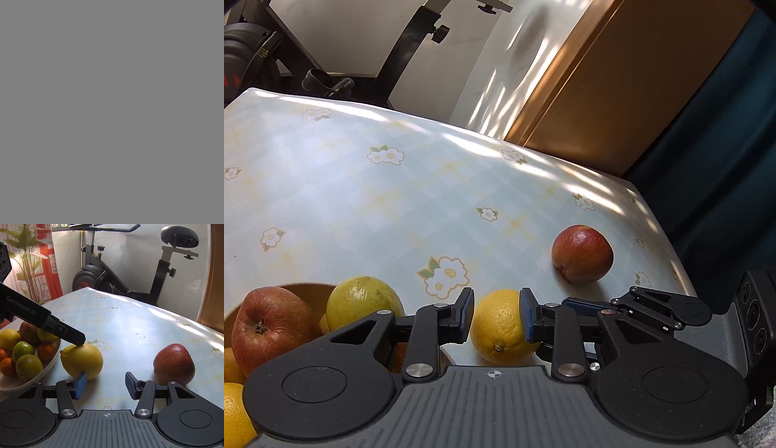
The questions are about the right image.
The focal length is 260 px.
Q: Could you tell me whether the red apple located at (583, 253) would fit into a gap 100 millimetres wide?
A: Yep
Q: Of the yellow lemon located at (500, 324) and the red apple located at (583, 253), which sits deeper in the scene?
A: The red apple
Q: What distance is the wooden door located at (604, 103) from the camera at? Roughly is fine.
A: 42 centimetres
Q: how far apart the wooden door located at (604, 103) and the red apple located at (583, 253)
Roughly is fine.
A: 34 centimetres
